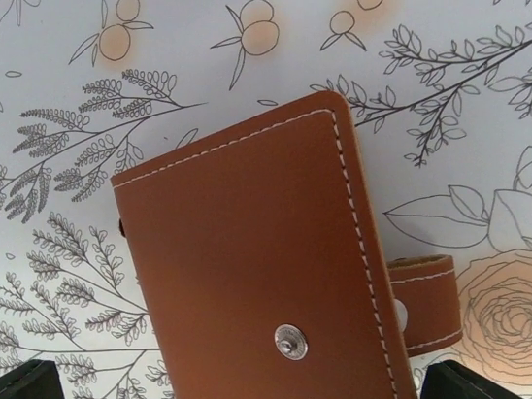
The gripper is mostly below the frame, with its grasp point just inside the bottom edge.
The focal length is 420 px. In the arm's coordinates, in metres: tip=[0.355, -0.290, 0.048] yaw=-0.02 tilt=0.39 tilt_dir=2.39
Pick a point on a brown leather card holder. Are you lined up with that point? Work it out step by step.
Brown leather card holder: at (269, 288)
Spot straight below the gripper: (257, 359)
Gap right in the picture ≈ 0.004 m
Gap up in the picture ≈ 0.020 m
Picture right, in the arm's axes = (cos(yaw), sin(yaw)) = (cos(-0.02), sin(-0.02)) = (1.000, -0.020)
Picture up, in the arm's axes = (-sin(yaw), cos(yaw)) = (0.020, 1.000)
Move = gap right · picture right + gap up · picture up = 0.004 · (1.000, -0.020) + 0.020 · (0.020, 1.000) = (0.004, 0.020) m
Target = tip + move = (0.355, -0.290) + (0.004, 0.020) = (0.359, -0.270) m
Distance to move = √(0.004² + 0.020²) = 0.02040 m
Lined up (within 0.02 m)? 0.02040 ≥ 0.02, so no
